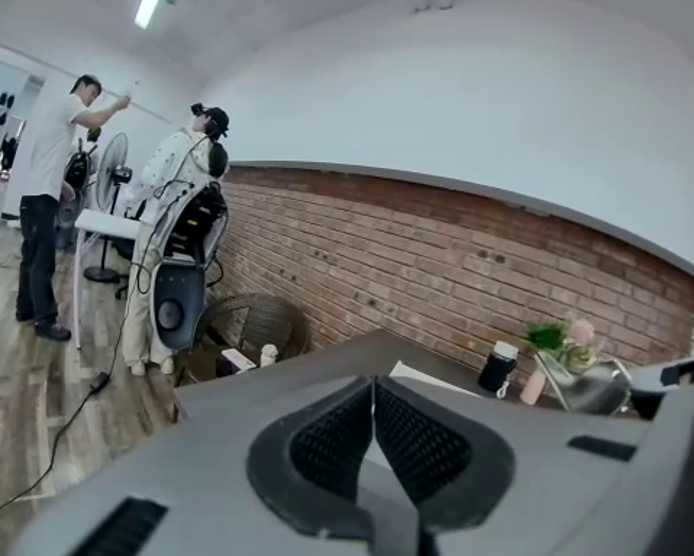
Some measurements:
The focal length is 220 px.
(1) Camera distance of the point at 544,97 (mm)?
Solution: 505 millimeters
(2) What distance is the point at 200,303 from the camera at (mm)?
Solution: 1062 millimeters
(3) Can you see whether the point at 335,271 or the point at 209,280 is farther from the camera?
Solution: the point at 209,280
